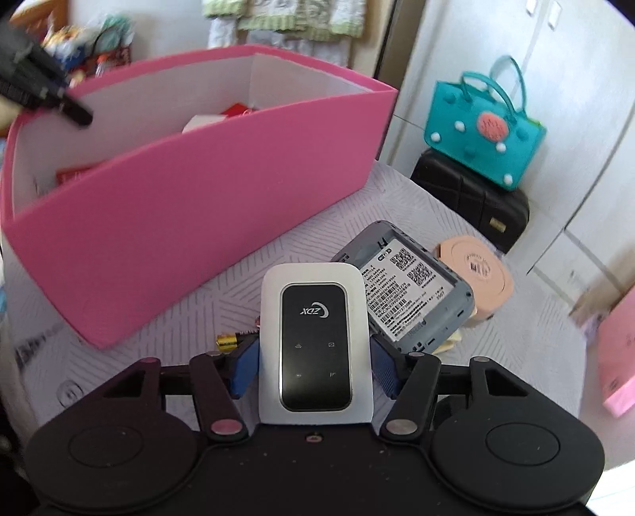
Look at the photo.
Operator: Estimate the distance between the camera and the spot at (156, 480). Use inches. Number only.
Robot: 1.5
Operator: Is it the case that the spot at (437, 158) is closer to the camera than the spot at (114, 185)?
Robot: no
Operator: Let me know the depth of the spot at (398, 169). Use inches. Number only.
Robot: 41.4
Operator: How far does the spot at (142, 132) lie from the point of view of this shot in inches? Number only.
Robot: 10.3
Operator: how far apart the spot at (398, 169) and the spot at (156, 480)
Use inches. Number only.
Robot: 45.9
